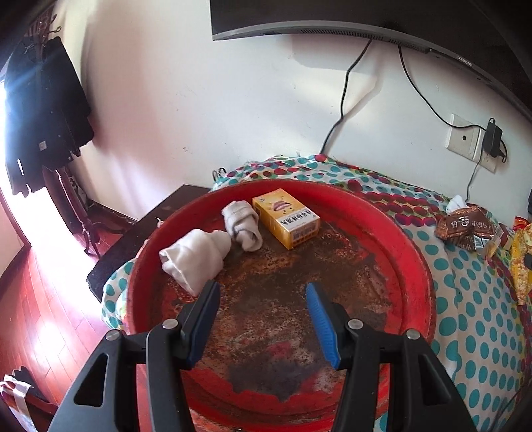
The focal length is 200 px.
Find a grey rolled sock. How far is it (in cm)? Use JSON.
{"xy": [242, 224], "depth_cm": 23.7}
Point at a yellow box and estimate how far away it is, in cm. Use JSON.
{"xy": [286, 218], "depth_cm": 24.9}
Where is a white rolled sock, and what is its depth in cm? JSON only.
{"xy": [196, 258], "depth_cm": 18.9}
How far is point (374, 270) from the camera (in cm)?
21.7
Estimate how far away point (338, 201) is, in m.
0.288
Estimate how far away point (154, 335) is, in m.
0.063
